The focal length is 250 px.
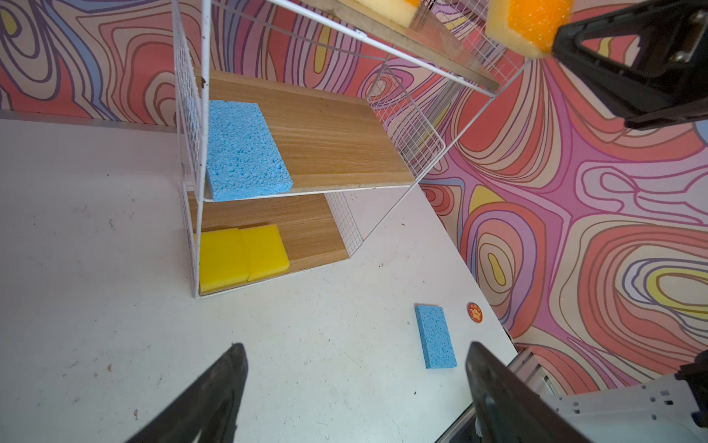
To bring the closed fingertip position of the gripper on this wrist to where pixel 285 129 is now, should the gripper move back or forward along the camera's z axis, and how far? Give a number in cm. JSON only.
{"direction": "forward", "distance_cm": 22.8}

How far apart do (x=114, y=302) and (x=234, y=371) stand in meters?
0.403

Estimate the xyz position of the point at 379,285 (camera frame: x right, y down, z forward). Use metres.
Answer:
(0.055, 0.148, 0.577)

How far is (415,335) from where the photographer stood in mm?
552

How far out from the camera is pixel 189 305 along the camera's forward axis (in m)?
0.387

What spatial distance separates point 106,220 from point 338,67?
21.98 inches

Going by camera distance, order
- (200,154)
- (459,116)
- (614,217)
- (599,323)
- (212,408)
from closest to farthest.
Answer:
(212,408), (200,154), (614,217), (599,323), (459,116)

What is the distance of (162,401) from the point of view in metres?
0.321

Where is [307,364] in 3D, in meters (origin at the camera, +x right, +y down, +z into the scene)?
(-0.083, 0.233, 0.421)

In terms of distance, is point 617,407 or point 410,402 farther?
point 410,402

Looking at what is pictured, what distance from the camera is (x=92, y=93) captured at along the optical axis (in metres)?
0.457

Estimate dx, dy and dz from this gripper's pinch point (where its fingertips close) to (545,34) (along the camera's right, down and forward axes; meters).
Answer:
(0.132, -0.170, 0.077)

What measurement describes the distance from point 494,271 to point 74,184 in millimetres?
981

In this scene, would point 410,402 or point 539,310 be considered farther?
point 539,310

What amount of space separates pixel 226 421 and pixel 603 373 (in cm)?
85.1

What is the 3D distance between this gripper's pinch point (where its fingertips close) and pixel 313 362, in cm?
38.6

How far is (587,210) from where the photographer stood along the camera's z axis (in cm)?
58.1

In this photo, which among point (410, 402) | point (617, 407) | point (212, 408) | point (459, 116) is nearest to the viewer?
point (212, 408)

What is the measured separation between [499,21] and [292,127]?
24.7 cm

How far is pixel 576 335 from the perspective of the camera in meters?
0.618

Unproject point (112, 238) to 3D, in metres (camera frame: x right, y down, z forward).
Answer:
(-0.381, 0.030, 0.386)

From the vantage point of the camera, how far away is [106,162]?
44.0 centimetres

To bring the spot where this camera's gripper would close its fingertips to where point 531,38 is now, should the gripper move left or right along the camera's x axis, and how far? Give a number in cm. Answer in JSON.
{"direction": "right", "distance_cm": 11.9}

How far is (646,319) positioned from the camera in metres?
0.519

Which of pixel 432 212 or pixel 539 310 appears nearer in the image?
pixel 539 310

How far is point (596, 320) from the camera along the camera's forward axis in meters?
0.586

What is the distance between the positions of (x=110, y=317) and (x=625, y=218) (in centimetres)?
94.4
